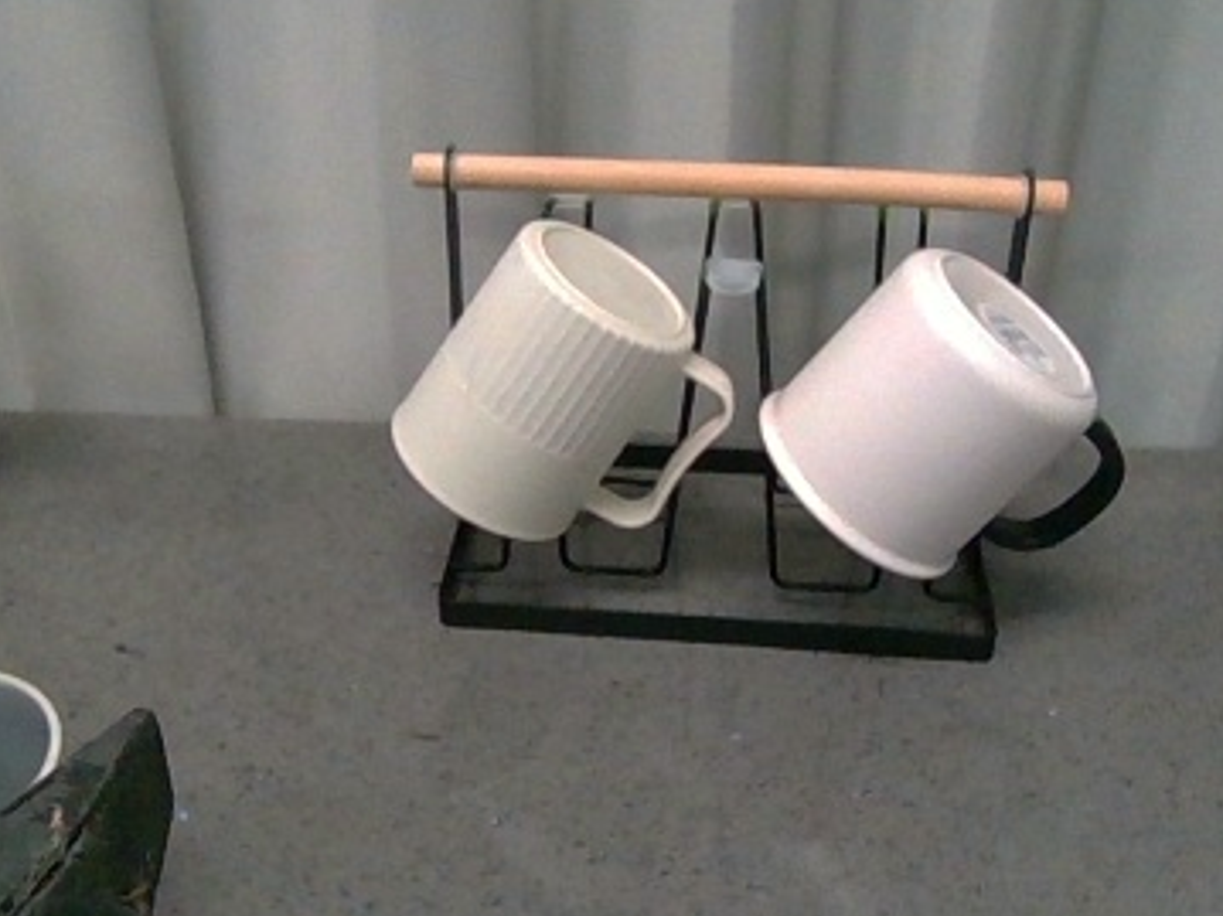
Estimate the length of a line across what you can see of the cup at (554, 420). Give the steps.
Real span ≈ 11.4 cm
Edges: (478, 522), (660, 280)
Span in pixels = √((660 − 478)² + (522 − 280)²) = 303 px
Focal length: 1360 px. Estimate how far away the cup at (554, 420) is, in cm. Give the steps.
Distance from the camera = focal length × real span / span in pixels = 1360 × 11.4 / 303 = 51.2 cm
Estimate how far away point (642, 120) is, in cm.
62.6
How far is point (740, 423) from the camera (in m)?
0.60
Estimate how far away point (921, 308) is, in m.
0.46
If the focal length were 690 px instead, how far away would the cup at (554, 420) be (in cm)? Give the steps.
Distance from the camera = focal length × real span / span in pixels = 690 × 11.4 / 303 = 26.0 cm
